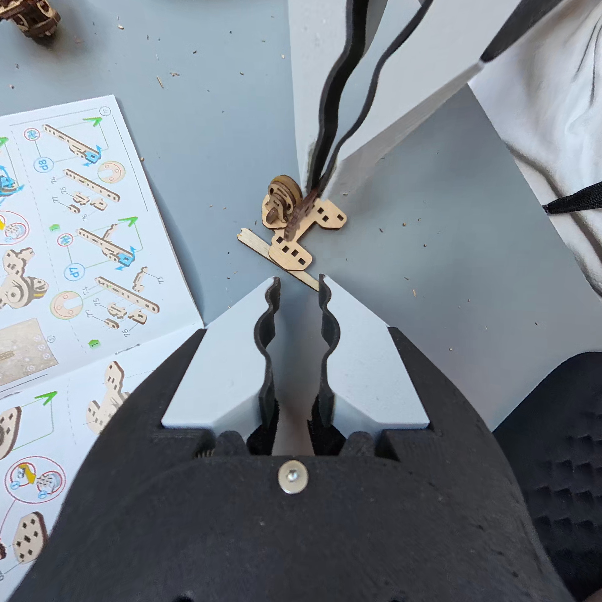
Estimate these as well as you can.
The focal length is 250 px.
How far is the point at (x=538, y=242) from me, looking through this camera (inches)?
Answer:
7.7 in.
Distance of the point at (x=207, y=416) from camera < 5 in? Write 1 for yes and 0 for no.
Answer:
1
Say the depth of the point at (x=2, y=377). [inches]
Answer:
5.0 in.
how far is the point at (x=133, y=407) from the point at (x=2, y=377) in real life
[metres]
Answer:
0.120 m.
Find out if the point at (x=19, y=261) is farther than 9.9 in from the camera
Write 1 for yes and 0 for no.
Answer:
0
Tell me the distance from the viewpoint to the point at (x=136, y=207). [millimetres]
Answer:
149 mm.
